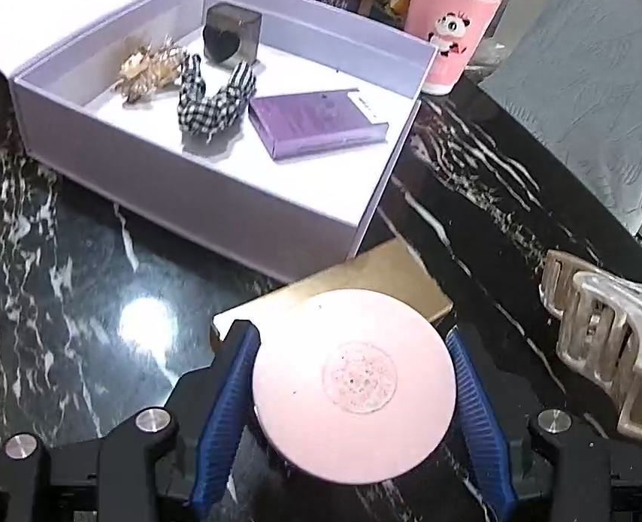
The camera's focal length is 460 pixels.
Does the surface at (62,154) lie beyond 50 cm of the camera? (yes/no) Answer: no
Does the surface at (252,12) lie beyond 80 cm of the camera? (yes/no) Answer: no
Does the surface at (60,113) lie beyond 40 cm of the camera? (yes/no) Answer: no
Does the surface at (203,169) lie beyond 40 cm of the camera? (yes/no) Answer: no
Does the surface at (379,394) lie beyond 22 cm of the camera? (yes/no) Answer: no
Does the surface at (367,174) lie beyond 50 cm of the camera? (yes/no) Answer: no
